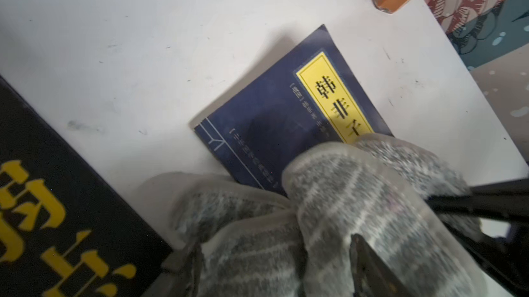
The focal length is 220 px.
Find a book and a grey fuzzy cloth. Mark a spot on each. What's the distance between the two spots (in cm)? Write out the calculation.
Book: at (304, 105), depth ≈ 17.5 cm
Grey fuzzy cloth: at (276, 243), depth ≈ 11.4 cm
Offset in the image plane ≈ 7.7 cm
Depth offset = 17.5 − 11.4 = 6.1 cm
Straight-line distance = √(offset in the image plane² + depth offset²) = √(7.7² + 6.1²) = 9.8 cm
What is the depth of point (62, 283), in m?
0.089
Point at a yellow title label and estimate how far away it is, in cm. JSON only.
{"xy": [321, 80], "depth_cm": 18.1}
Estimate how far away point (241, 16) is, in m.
0.191
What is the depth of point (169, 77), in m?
0.149
